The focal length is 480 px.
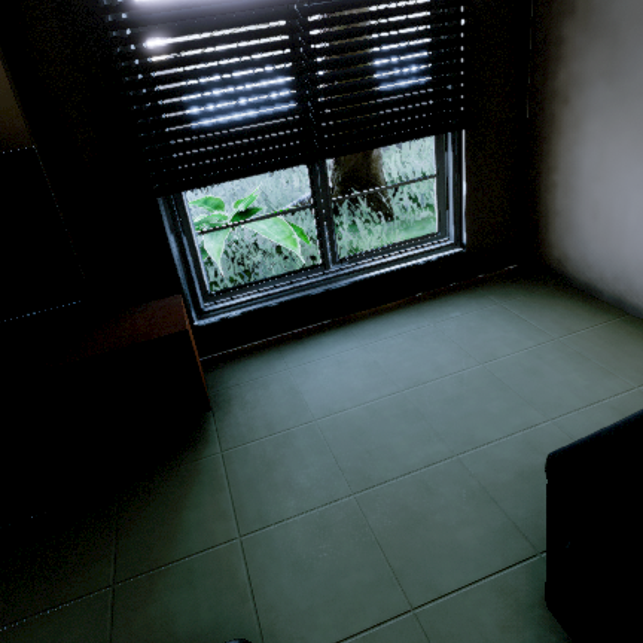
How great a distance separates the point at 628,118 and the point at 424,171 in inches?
217

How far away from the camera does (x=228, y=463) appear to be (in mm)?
2349

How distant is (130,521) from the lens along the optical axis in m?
2.13

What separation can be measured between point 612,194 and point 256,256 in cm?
358

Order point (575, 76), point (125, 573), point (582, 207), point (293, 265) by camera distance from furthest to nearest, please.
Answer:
point (293, 265) → point (582, 207) → point (575, 76) → point (125, 573)

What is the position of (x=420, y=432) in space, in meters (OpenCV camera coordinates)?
(0.46, 0.52, 2.38)

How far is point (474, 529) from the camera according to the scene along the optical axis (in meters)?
1.92

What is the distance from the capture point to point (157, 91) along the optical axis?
7.69 ft

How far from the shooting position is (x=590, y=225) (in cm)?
305

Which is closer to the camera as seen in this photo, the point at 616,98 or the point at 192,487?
the point at 192,487

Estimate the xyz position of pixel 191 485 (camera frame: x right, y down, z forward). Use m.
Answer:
(-0.61, 0.75, 2.26)

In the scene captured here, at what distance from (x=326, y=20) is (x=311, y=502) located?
243cm

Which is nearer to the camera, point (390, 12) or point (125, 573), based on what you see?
point (125, 573)

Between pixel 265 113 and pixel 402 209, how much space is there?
375cm

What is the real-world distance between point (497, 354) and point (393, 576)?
1450 mm

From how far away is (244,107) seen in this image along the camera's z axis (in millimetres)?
2502

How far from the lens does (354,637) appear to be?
165 cm

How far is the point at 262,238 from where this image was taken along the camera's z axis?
19.4 feet

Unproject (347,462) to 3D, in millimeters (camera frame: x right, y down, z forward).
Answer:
(109, 634, 2271)

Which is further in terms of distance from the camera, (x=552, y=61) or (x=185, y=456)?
(x=552, y=61)

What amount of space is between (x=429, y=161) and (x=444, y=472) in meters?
6.60

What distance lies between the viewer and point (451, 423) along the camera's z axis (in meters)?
2.40

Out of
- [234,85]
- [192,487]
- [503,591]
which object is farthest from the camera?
[234,85]
